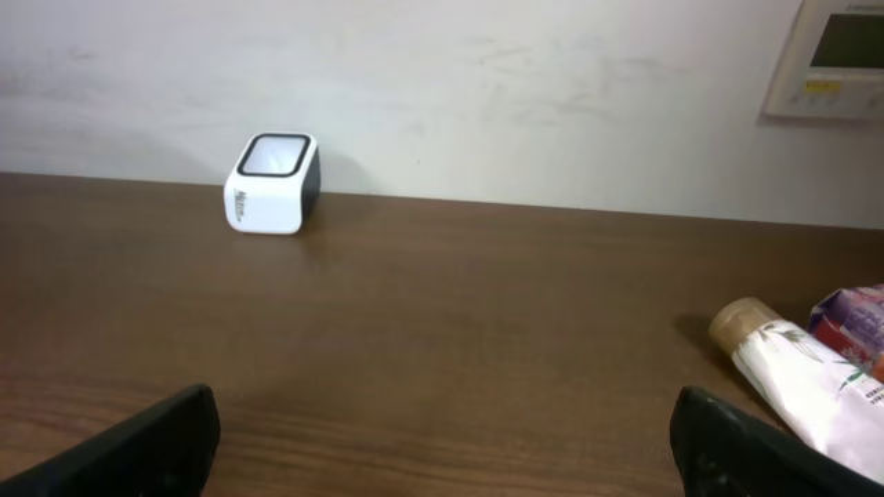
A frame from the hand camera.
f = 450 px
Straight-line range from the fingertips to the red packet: 41.0 centimetres.
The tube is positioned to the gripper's right.
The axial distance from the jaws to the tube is 16.6 centimetres.
